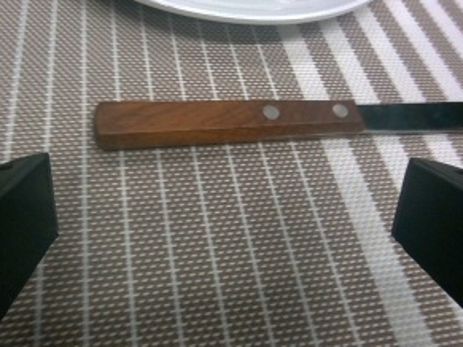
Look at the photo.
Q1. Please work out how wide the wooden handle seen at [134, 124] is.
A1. 0.016 m

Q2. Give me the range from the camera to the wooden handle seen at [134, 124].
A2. 0.119 m

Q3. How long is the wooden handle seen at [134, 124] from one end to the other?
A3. 0.101 m

